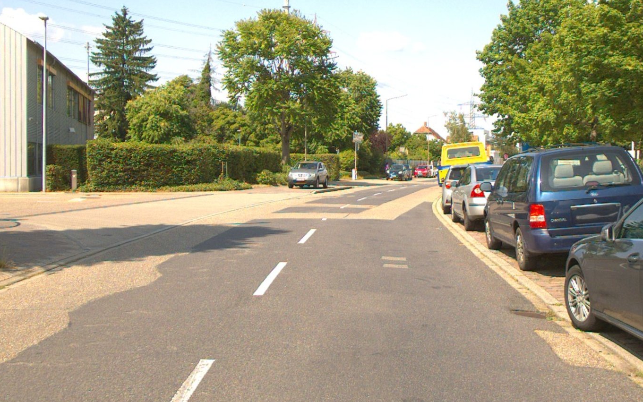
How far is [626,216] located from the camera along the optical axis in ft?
22.0

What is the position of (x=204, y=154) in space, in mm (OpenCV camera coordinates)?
(-6327, -2385, 41311)

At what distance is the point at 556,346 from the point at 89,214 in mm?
17182

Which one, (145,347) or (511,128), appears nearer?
(145,347)

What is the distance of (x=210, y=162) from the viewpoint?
142ft

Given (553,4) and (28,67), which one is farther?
(553,4)

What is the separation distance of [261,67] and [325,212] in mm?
33097

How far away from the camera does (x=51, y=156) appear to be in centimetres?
3900

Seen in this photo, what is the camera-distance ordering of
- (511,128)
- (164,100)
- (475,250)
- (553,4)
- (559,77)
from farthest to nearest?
1. (164,100)
2. (511,128)
3. (553,4)
4. (559,77)
5. (475,250)

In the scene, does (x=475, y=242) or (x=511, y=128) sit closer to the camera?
(x=475, y=242)

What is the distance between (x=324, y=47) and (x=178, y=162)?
1825 centimetres

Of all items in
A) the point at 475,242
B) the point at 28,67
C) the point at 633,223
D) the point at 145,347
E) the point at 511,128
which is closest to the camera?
the point at 145,347

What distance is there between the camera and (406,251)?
12965mm

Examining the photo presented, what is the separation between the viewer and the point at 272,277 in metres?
9.99

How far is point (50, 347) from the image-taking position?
20.8 ft

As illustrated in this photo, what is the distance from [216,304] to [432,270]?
12.8 ft

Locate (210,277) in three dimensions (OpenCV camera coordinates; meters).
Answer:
(-1.40, 0.92, 9.75)

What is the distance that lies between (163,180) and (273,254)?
28807mm

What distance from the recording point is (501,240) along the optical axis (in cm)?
1428

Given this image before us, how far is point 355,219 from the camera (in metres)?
19.4

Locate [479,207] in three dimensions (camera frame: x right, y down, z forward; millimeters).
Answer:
(3578, 145, 17276)

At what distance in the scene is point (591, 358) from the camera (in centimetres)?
618

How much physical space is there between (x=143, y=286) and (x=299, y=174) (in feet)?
116
